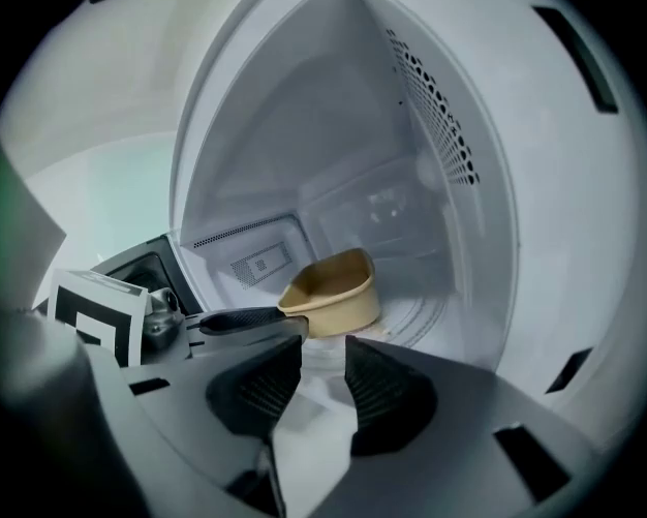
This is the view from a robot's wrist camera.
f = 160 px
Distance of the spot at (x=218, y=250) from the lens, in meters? 0.231m
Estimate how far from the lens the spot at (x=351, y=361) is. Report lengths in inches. 3.6in
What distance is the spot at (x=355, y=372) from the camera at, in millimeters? 86mm
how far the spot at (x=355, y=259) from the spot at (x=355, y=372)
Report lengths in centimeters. 18.1cm
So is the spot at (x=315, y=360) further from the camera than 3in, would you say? yes
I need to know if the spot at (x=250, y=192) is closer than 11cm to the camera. no
